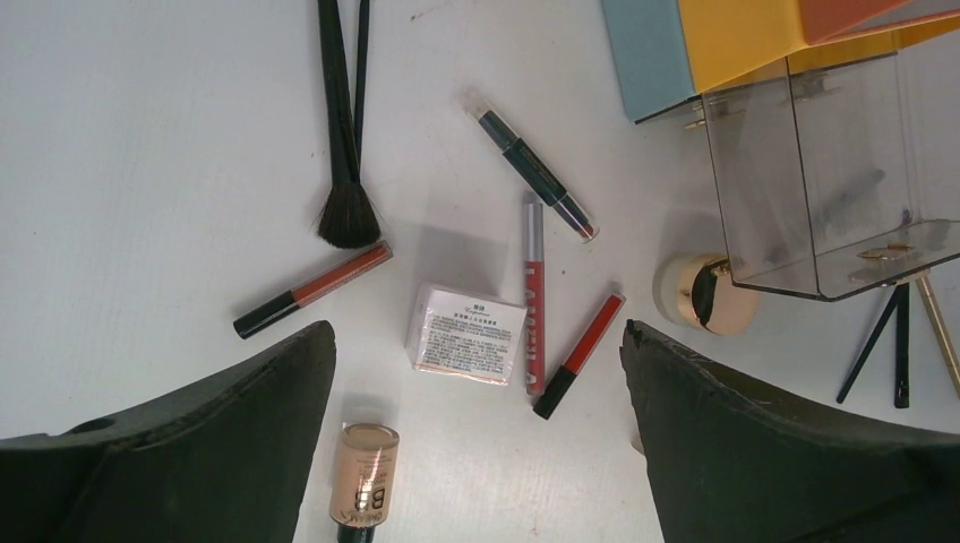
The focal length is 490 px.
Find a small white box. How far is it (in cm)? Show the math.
Pixel: (464, 325)
Edges: (455, 374), (474, 294)
Size in the image = √((474 - 455)² + (374 - 294)²) = 82 px
Real size ≈ 4.7 cm
Depth = focal length × real size / size in the image = 490 × 4.7 / 82 = 28.1 cm
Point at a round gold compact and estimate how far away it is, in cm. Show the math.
Pixel: (701, 302)
Edges: (698, 328), (716, 254)
Size in the image = √((716 - 698)² + (328 - 254)²) = 76 px
Real size ≈ 5.2 cm
Depth = focal length × real size / size in the image = 490 × 5.2 / 76 = 33.5 cm
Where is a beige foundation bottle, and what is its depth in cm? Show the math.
Pixel: (368, 441)
Edges: (334, 480), (392, 488)
Size in the image = √((392 - 334)² + (488 - 480)²) = 59 px
Real size ≈ 3.5 cm
Depth = focal length × real size / size in the image = 490 × 3.5 / 59 = 29.1 cm
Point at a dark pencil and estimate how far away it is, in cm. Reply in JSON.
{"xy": [877, 327], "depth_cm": 41.6}
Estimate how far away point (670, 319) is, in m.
0.36
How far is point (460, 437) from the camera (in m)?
0.34
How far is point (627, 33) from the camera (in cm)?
32.5
